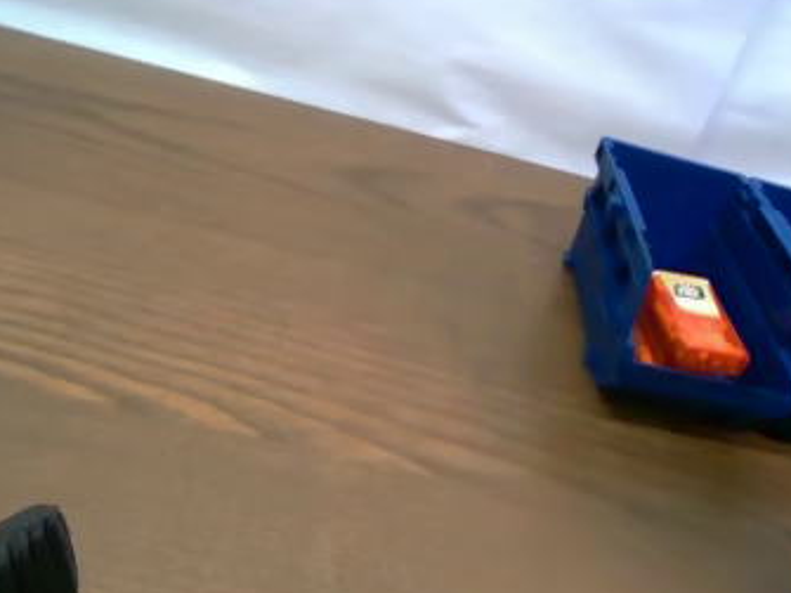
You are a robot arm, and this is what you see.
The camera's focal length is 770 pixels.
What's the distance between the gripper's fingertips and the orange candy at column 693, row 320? 327 millimetres
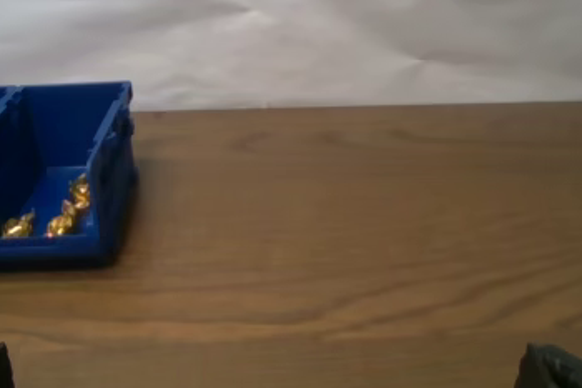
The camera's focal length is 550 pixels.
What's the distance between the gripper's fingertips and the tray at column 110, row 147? 321 millimetres
